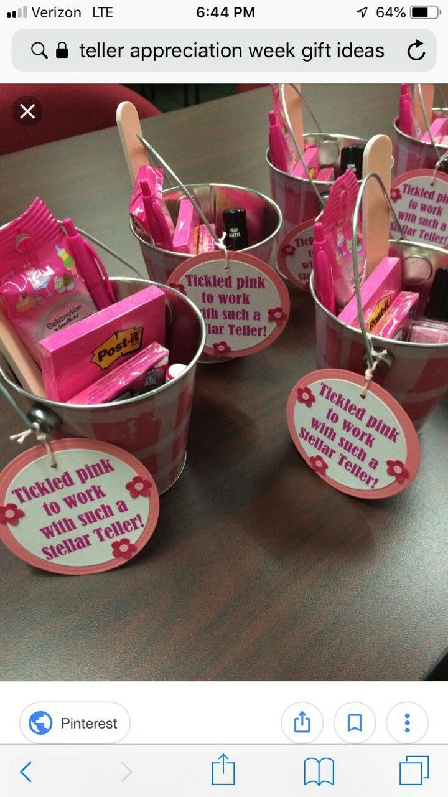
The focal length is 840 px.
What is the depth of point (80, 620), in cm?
43.2
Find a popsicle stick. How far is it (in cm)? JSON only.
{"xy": [377, 201], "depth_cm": 51.1}
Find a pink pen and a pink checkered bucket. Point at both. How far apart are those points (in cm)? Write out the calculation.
Pink pen: pixel (89, 267), depth ≈ 47.2 cm
Pink checkered bucket: pixel (300, 187), depth ≈ 58.4 cm
Offset across the image ≈ 14.8 cm
Depth offset = 58.4 - 47.2 = 11.2 cm
Distance = √(offset across the image² + depth offset²) = √(14.8² + 11.2²) = 18.6 cm
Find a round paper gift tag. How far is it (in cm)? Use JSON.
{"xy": [352, 433], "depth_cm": 46.0}
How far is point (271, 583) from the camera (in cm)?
44.5
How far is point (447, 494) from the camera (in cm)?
48.3
